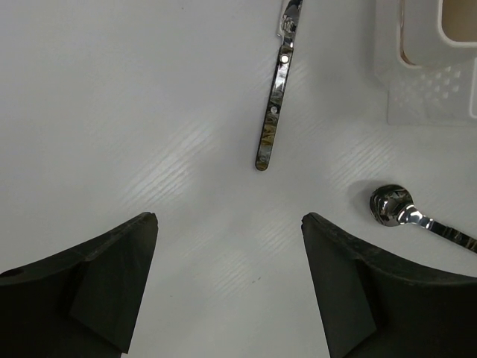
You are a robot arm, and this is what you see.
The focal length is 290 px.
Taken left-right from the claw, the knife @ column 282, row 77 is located 44 mm right.
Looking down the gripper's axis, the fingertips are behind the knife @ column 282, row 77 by 158 mm.
